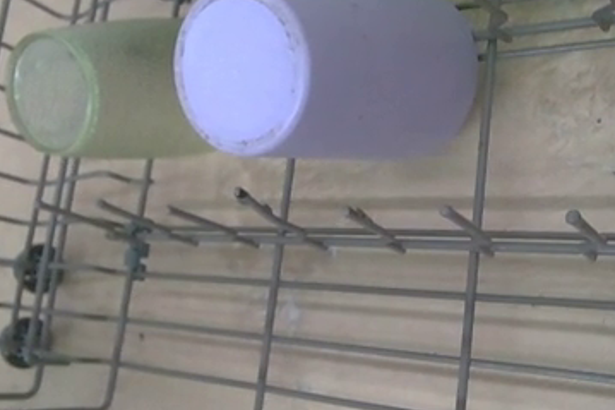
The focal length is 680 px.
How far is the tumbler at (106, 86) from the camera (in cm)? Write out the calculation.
Physical size ≈ 6.4 cm
Edges: (101, 23), (113, 158)
Size in the image = √((113 − 101)² + (158 − 23)²) = 136 px
Distance from the camera = focal length × physical size / size in the image = 680 × 6.4 / 136 = 32.0 cm
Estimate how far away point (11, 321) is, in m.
0.510
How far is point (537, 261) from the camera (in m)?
0.324
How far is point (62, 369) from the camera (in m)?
0.471
